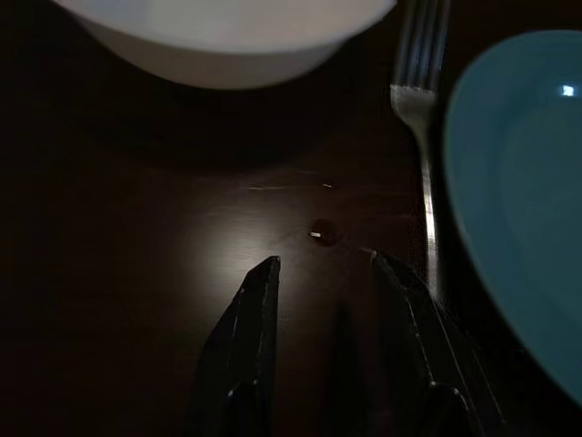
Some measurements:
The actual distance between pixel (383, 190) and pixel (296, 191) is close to 37 mm.
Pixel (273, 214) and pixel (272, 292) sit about 60 mm from each other.
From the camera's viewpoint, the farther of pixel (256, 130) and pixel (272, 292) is pixel (256, 130).
